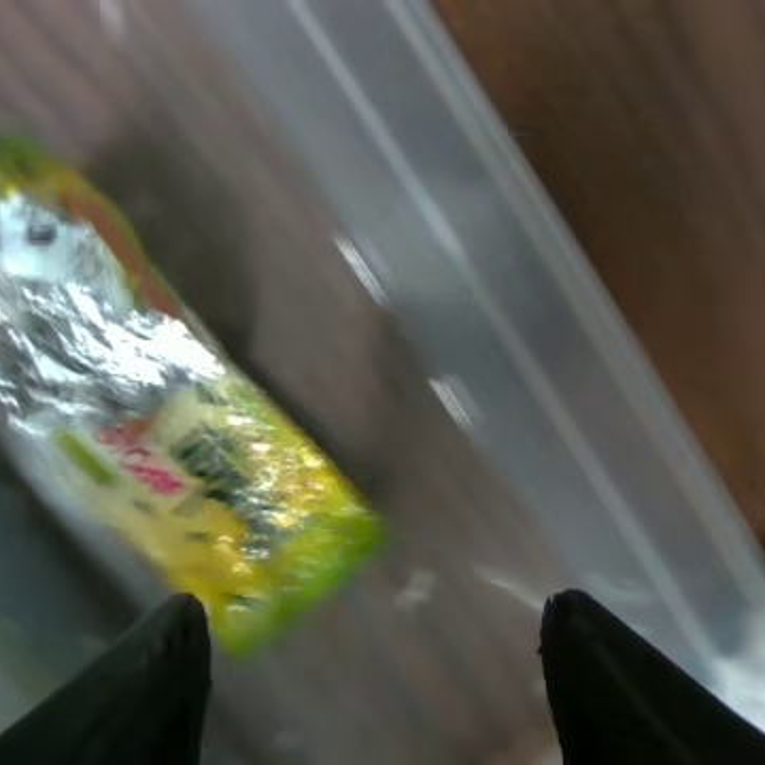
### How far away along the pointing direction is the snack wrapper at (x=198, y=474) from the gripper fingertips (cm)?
Roughly 7.8 centimeters

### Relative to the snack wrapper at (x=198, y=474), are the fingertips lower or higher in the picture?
Lower

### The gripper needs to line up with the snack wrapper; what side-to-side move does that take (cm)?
Left 4.5 centimeters

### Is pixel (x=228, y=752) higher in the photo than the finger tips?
No

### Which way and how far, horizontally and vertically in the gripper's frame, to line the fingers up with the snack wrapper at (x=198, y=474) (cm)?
Left 4.5 centimeters, then down 2.7 centimeters

